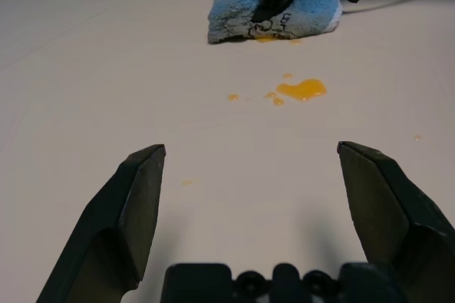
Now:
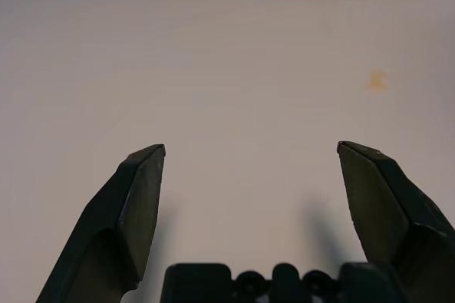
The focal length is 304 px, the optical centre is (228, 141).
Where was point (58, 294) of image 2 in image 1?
on the gripper
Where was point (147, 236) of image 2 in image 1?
on the gripper
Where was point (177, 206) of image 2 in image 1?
hidden
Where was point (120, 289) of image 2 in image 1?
on the gripper
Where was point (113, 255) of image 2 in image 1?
on the gripper
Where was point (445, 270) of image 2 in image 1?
on the gripper
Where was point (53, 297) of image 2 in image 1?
on the gripper
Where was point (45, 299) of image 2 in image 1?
on the gripper
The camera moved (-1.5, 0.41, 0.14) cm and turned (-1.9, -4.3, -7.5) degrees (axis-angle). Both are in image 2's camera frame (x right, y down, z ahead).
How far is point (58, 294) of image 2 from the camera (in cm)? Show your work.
Same point in image 1: it moves with the camera, so can't triangulate
Depth by eye ≈ 6.3 cm
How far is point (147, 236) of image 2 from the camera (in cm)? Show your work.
Same point in image 1: it moves with the camera, so can't triangulate
Depth by eye ≈ 10.1 cm
